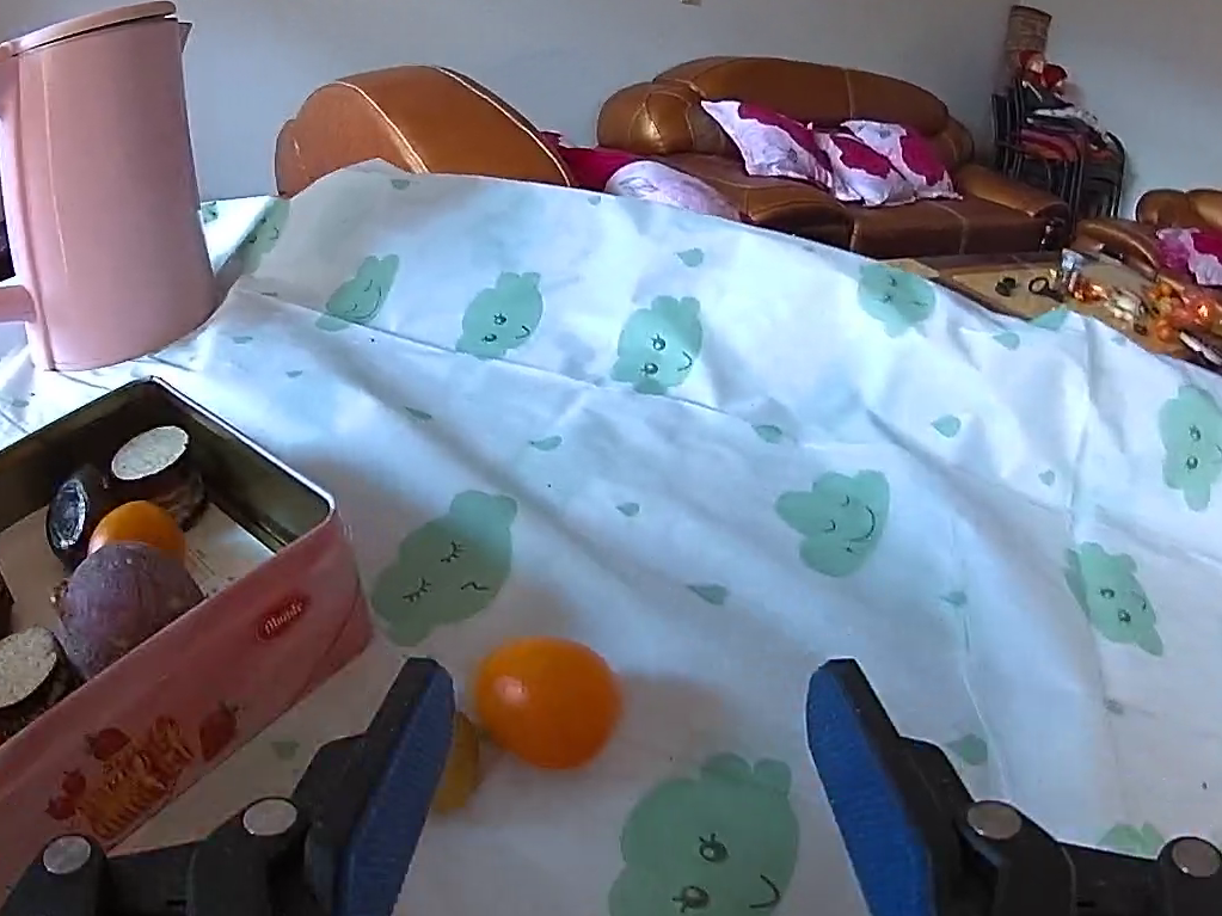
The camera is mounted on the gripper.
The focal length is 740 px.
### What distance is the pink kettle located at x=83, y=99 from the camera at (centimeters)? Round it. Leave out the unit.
28

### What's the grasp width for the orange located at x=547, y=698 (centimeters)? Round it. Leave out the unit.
4

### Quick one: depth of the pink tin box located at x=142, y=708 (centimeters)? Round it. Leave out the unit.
14

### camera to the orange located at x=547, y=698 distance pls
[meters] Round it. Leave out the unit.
0.17

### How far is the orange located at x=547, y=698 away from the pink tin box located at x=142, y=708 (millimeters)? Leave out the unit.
103

